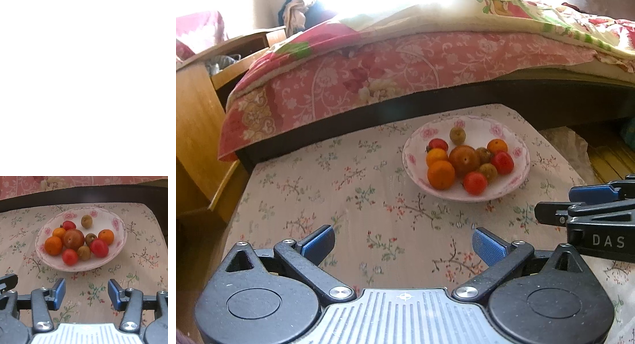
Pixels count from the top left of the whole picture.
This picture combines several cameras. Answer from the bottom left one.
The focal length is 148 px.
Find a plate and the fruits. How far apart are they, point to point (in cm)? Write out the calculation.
Plate: pixel (121, 237), depth ≈ 27.3 cm
Fruits: pixel (73, 239), depth ≈ 26.9 cm
Offset across the image ≈ 9.0 cm
Depth offset = 27.3 - 26.9 = 0.4 cm
Distance = sqrt(offset across the image^2 + depth offset^2) = sqrt(9.0^2 + 0.4^2) = 9.0 cm
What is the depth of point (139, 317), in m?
0.063
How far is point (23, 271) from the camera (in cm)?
28.3
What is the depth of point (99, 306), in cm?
21.6
